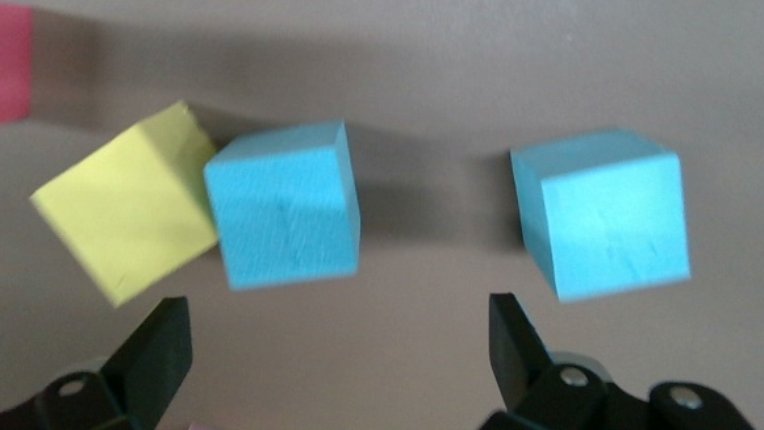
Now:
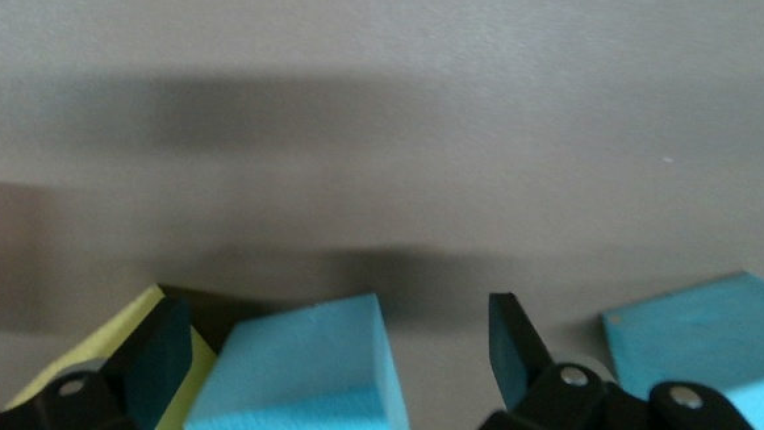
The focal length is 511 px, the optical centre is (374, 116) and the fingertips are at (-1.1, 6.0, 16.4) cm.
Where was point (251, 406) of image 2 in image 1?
[250, 157]
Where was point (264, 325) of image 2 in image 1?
[260, 134]
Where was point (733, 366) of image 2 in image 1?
[591, 159]
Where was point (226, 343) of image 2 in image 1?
[231, 142]
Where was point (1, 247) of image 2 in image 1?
[68, 65]
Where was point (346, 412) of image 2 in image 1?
[312, 170]
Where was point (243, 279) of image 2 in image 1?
[248, 101]
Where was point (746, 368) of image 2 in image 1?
[600, 159]
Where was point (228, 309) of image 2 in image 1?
[235, 121]
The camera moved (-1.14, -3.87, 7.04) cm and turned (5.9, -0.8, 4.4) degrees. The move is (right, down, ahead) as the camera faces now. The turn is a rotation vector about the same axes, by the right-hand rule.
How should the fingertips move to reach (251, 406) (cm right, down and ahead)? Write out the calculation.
In image 1: (250, 157)
Lens distortion: small
With the camera's turn undone = (250, 157) rotated by (-5.9, 0.8, -4.4) degrees = (261, 220)
Parallax in y = 220 - 406 = -186 px
Pixels from centre = 220 - 116 = 104 px
Depth = (focal length * move down - pixels from centre * move ahead) / parallax = (511 * (-3.87) - 104 * 7.04) / (-186) = (-1977.57 - 732.16) / (-186) = -2709.73 / (-186) = 14.6 cm
Right of the camera = (x - centre x) * depth / focal length = (251 - 374) * 14.6 / 511 = -3.5 cm
Down from the camera = (y - centre y) * depth / focal length = (406 - 116) * 14.6 / 511 = 8.3 cm
From the fingertips = (right, down, depth) - fingertips = (-3.5, 8.3, 14.6) - (-1.1, 6.0, 16.4) = (-2.4, 2.3, -1.8) cm
If I closed now, would that point be between the fingertips? no
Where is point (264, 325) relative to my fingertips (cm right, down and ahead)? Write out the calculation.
In image 1: (260, 134)
Lens distortion: small
With the camera's turn undone = (260, 134) rotated by (-5.9, 0.8, -4.4) degrees = (270, 195)
Parallax in y = 195 - 325 = -130 px
Pixels from centre = 195 - 116 = 79 px
Depth = (focal length * move down - pixels from centre * move ahead) / parallax = (511 * (-3.87) - 79 * 7.04) / (-130) = (-1977.57 - 556.16) / (-130) = -2533.73 / (-130) = 19.5 cm
Right of the camera = (x - centre x) * depth / focal length = (264 - 374) * 19.5 / 511 = -4.2 cm
Down from the camera = (y - centre y) * depth / focal length = (325 - 116) * 19.5 / 511 = 8.0 cm
From the fingertips = (right, down, depth) - fingertips = (-4.2, 8.0, 19.5) - (-1.1, 6.0, 16.4) = (-3.1, 2.0, 3.1) cm
If I closed now, would that point be between the fingertips? no
